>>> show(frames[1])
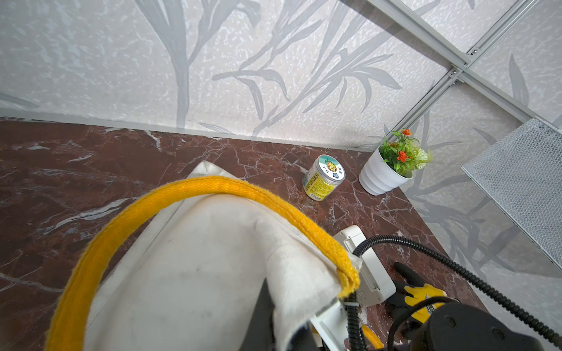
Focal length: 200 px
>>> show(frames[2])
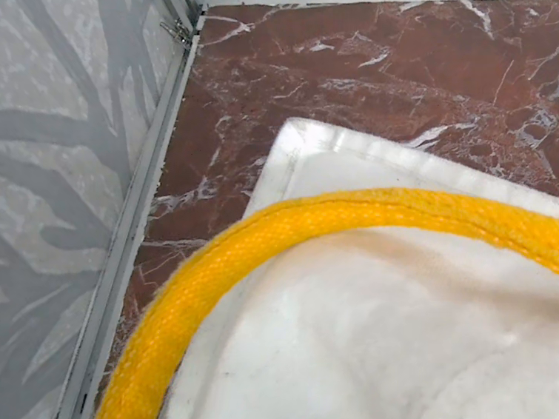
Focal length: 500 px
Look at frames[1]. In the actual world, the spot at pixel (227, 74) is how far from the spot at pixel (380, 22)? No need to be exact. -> 0.39 m.
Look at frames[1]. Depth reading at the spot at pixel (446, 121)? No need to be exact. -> 0.71 m.
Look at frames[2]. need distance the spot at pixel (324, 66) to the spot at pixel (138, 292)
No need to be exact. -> 0.26 m.
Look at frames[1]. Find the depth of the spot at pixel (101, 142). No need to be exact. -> 0.38 m.
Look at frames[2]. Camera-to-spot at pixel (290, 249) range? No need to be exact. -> 0.15 m.
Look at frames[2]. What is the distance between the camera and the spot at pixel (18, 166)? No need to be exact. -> 0.46 m.
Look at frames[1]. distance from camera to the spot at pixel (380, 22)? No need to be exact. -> 0.48 m.
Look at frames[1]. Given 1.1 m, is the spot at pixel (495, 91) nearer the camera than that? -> Yes.
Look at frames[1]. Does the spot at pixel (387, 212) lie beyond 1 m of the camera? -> No.
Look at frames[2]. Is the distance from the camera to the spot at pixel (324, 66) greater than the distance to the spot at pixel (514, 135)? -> Yes.
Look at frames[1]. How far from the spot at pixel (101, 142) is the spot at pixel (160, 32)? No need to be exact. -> 0.22 m.
